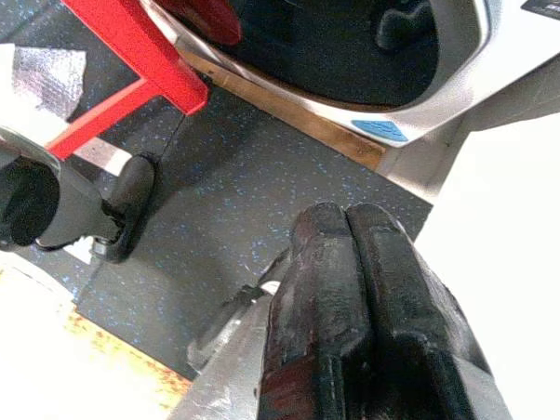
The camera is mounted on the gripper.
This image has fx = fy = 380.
The camera depth at the floor at x=264, y=169 is 66.6 centimetres.
In camera coordinates, the surface at x=192, y=185 has a depth of 67.0 centimetres.
The surface at x=222, y=70 lies at roughly 72.7 centimetres from the camera.
The surface at x=203, y=267 sits 66.5 centimetres from the camera.
Measured from the camera, the farther of the surface at x=500, y=30 and the surface at x=193, y=121 is the surface at x=193, y=121.
The camera sees the surface at x=127, y=364 at a depth of 71.8 centimetres.
